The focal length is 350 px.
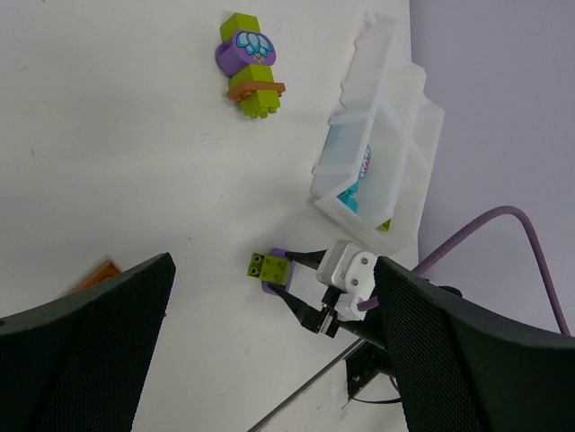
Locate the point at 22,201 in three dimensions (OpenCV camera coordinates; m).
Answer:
(-0.208, -0.013, 0.274)

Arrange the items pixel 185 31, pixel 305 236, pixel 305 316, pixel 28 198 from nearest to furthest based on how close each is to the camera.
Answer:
1. pixel 28 198
2. pixel 305 316
3. pixel 185 31
4. pixel 305 236

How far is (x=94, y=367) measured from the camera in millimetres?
90

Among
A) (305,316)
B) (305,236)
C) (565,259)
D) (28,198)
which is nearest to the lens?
(28,198)

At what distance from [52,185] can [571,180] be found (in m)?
0.810

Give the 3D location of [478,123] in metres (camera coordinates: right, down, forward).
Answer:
(0.401, -0.197, 0.728)

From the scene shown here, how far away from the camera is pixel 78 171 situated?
30.1 centimetres

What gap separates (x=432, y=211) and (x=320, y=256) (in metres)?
0.556

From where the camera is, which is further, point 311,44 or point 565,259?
point 565,259

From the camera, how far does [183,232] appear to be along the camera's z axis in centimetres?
38.0

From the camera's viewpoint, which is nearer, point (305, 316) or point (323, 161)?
point (305, 316)

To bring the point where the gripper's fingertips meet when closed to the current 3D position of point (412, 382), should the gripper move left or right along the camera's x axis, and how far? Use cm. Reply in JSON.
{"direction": "right", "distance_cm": 4.3}

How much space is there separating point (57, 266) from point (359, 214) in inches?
16.71

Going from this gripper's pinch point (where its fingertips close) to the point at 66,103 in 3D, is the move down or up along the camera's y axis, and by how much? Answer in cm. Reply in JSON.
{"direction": "up", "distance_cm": 11.4}

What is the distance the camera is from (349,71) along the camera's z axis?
1.916ft

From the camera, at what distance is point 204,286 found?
0.405 meters

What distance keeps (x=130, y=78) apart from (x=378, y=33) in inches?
16.49

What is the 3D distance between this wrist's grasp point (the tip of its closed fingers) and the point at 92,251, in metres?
0.236

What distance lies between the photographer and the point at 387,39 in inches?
21.80

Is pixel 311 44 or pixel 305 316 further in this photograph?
pixel 311 44

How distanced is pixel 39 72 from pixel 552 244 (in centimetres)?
85.5

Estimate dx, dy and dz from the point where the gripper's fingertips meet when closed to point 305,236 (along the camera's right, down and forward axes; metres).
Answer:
(0.035, 0.009, 0.383)

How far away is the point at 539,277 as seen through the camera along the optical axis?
723mm

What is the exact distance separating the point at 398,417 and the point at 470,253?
424 millimetres

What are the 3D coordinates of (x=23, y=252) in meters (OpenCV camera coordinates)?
(-0.209, 0.027, 0.277)

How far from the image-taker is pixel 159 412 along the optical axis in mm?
372

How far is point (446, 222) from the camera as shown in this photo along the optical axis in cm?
82.7
